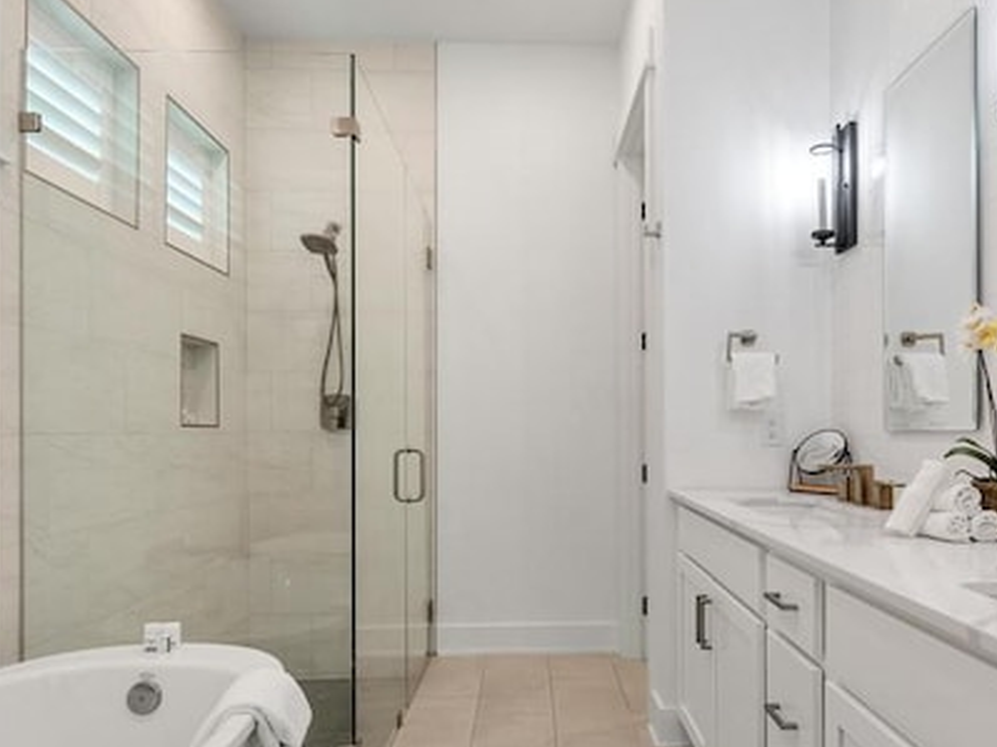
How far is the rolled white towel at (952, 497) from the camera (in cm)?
154.4
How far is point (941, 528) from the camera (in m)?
1.52
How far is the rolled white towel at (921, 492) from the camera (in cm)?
159.9
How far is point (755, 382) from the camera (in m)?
2.60
